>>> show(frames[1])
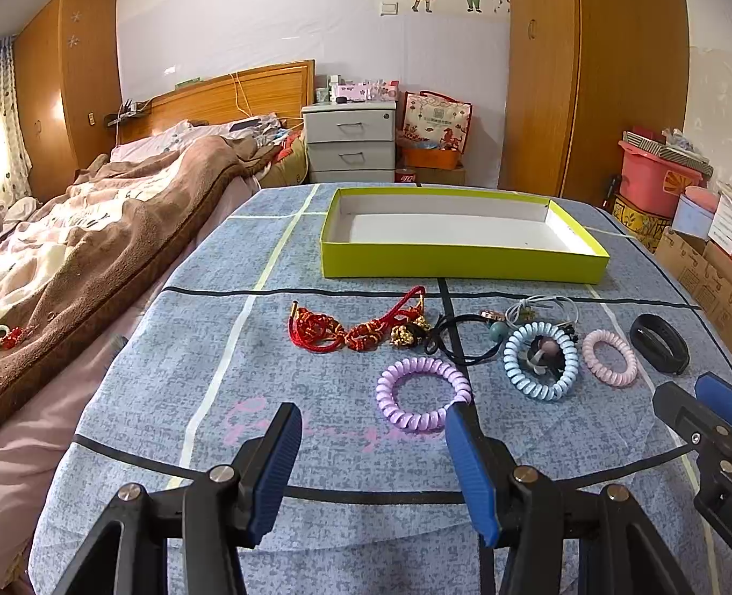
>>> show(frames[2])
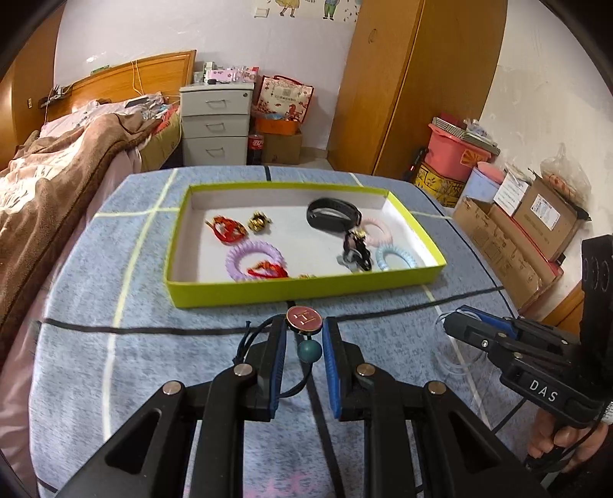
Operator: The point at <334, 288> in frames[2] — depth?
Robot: Around 20.0 centimeters.
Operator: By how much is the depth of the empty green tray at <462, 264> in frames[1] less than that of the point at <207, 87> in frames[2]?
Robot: 60.7 centimeters.
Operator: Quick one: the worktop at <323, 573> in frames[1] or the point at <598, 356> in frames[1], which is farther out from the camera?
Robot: The point at <598, 356> in frames[1].
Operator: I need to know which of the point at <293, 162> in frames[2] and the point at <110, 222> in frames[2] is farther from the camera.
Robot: The point at <293, 162> in frames[2].
